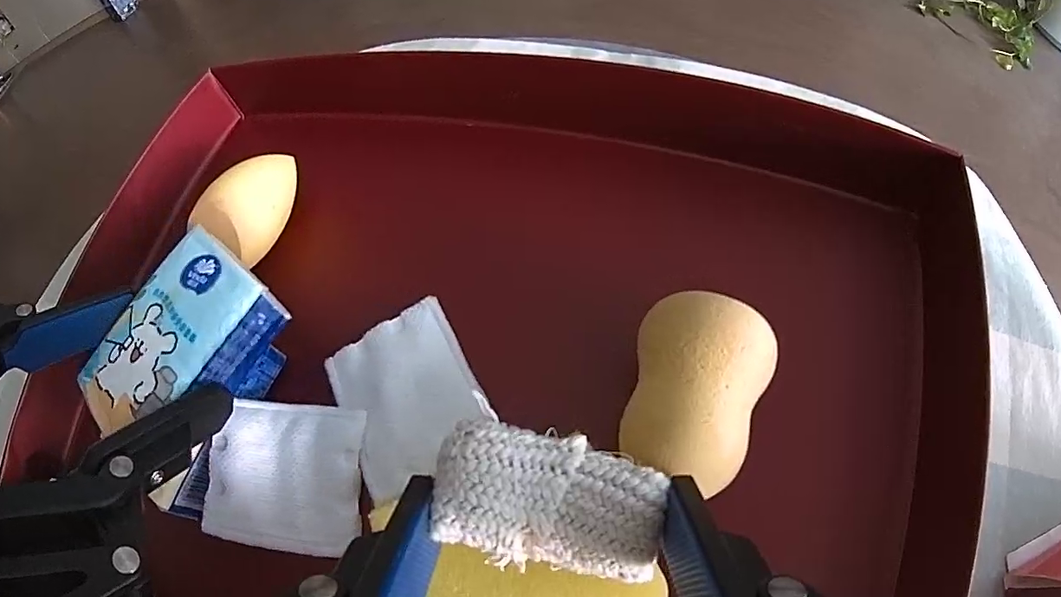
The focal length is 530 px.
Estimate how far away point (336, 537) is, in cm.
15.6
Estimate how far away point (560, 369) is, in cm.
17.0
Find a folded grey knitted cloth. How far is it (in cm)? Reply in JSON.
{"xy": [549, 503], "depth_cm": 11.1}
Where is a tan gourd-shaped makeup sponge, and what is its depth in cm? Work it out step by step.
Location: (696, 386)
Opposite edges: (638, 369), (754, 409)
Size in pixels = √((754 − 638)² + (409 − 369)²) = 123 px
Real size ≈ 3.2 cm
Depth = focal length × real size / size in pixels = 530 × 3.2 / 123 = 13.8 cm
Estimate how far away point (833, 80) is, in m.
0.817
